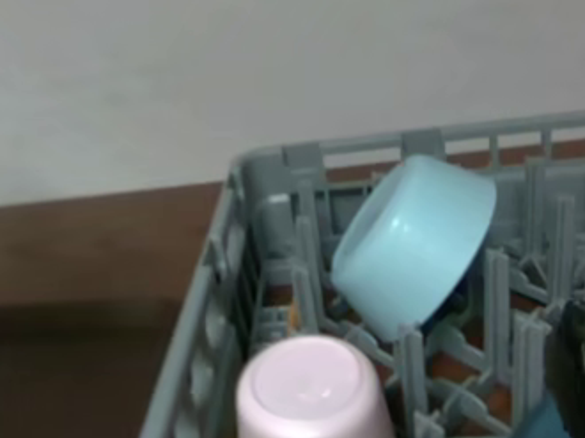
For the pink cup, what's the left/right correction for the gripper? Roughly is fine. Reply in plain English.
The lateral offset of the pink cup from the gripper fingertips is 0.02 m to the right.
Up or down from the gripper's aim in the wrist cam: how far to the pink cup? Roughly is fine. Reply in plain English.
In the wrist camera image, the vertical offset of the pink cup from the gripper's pointing line is 0.11 m down.
If we only count the gripper's forward direction, how far is the pink cup from the fingertips? Roughly is fine. Reply in plain English.
In the pointing direction, the distance still to close between the jaws and the pink cup is 0.08 m.
